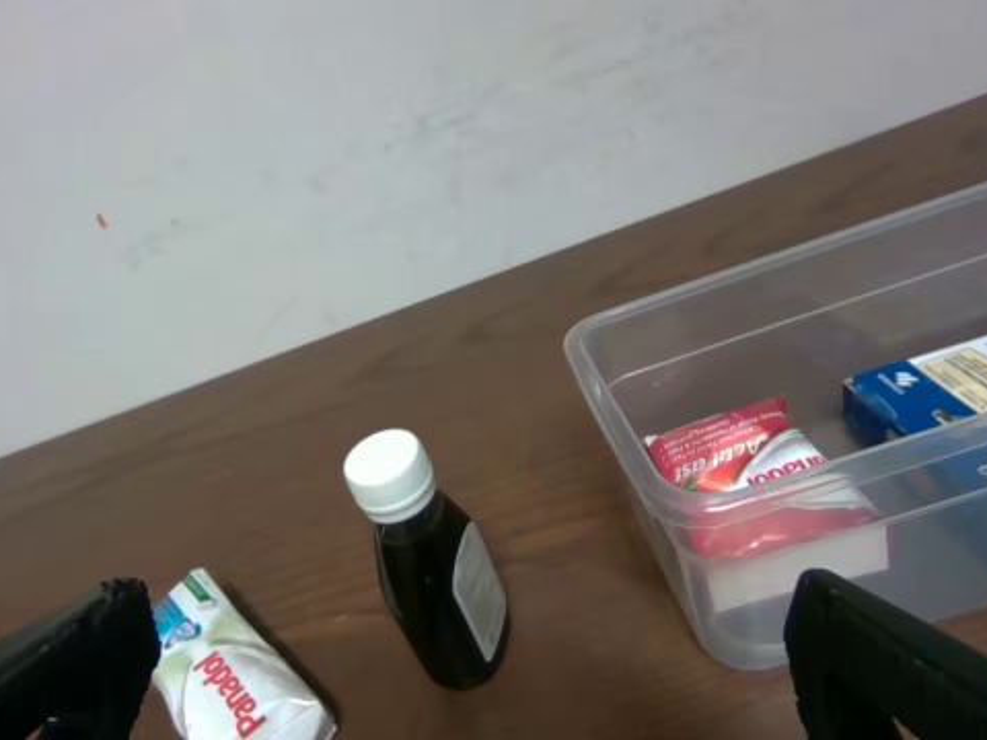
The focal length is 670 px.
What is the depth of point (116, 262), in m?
0.567
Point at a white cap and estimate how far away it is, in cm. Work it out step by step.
Location: (389, 465)
Opposite edges: (370, 435), (410, 515)
Span in the image = √((410 - 370)² + (515 - 435)²) = 89 px
Actual span ≈ 3.3 cm
Depth = focal length × actual span / span in the image = 670 × 3.3 / 89 = 24.8 cm
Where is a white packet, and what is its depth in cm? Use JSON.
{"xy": [233, 689], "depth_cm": 27.6}
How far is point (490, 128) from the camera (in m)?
0.558
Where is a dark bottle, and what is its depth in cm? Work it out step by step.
Location: (443, 593)
Opposite edges: (381, 579), (481, 535)
Span in the image = √((481 - 381)² + (579 - 535)²) = 109 px
Actual span ≈ 4.4 cm
Depth = focal length × actual span / span in the image = 670 × 4.4 / 109 = 27.0 cm
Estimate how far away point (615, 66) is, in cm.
55.0
